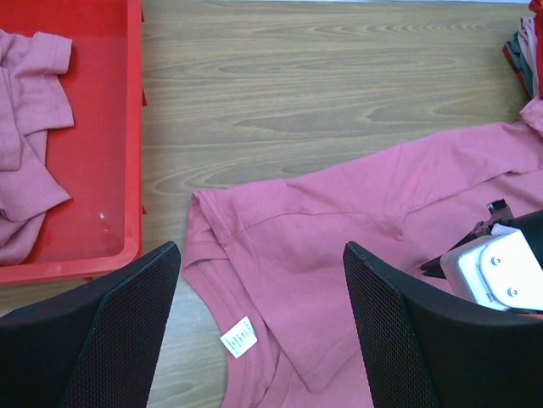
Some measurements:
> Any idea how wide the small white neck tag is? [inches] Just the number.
1.2
